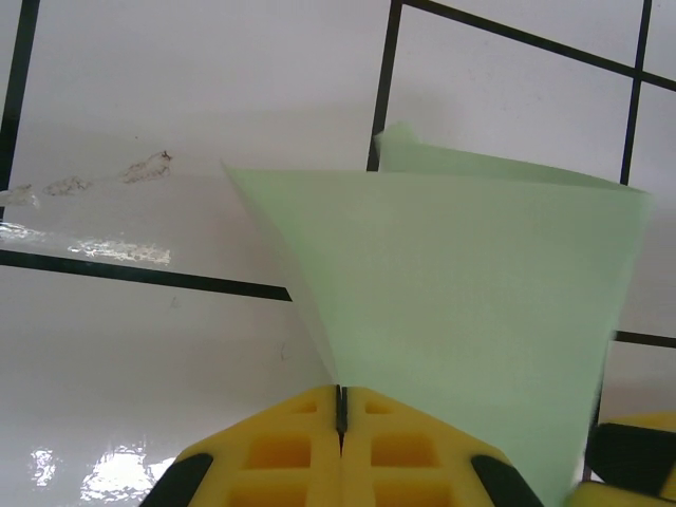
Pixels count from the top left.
how far the paper plane at (x=465, y=317) from the surface at (x=592, y=57)
Round it.

11 cm

Give me the range from the camera to the paper plane at (x=465, y=317). Round it.

14 cm

Along the viewing direction, how far away is the surface at (x=592, y=57)? Round it.

15 cm

the depth at the surface at (x=297, y=239)? Round it.

12 cm

Is it the case that the surface at (x=76, y=374) lies farther from the camera than the surface at (x=630, y=363)? (yes/no)

no

Work out how far the surface at (x=661, y=186) is from the camera's viewpoint. Round it.

16 cm

farther from camera: the surface at (x=538, y=256) or the surface at (x=93, y=74)?

the surface at (x=538, y=256)

